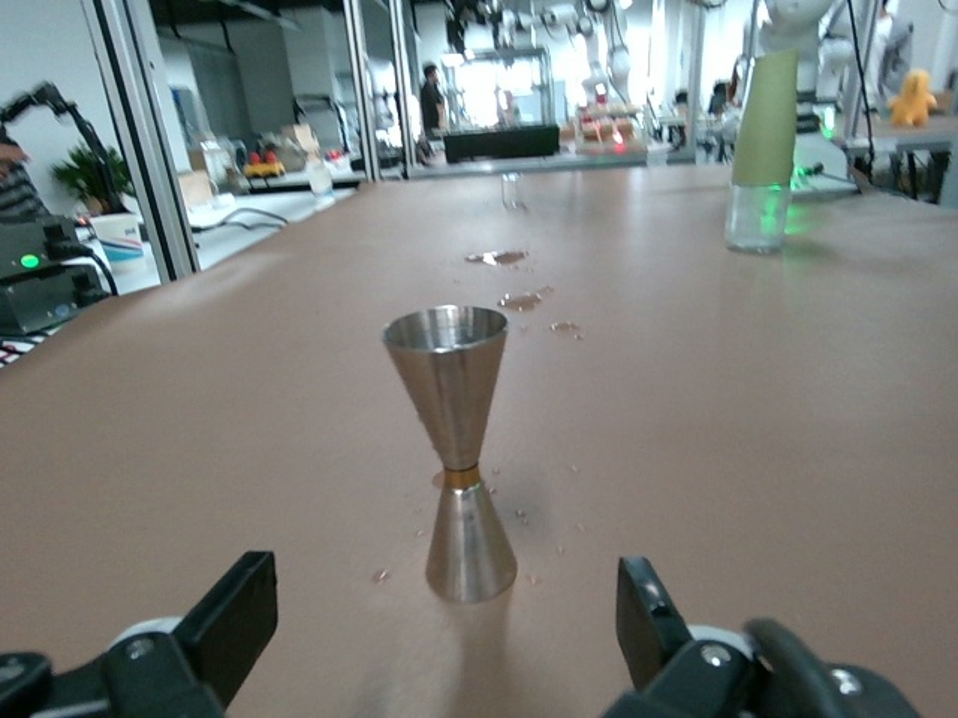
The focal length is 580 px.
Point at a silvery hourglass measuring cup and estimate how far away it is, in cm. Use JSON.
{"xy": [457, 450], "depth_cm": 22.6}
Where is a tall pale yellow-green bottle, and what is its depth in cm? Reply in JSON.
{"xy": [764, 144], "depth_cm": 70.5}
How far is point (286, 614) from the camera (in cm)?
24.4
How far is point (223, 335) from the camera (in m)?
0.585
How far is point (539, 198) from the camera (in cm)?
134.1
